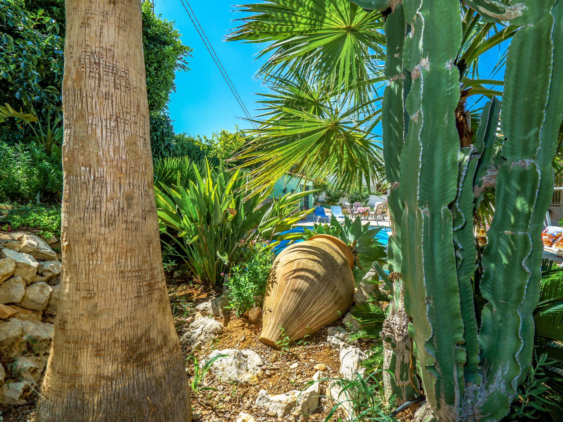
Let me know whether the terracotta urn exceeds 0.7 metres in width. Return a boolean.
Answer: False
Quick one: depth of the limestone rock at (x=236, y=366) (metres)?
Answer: 1.87
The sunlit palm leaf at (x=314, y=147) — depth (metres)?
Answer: 2.44
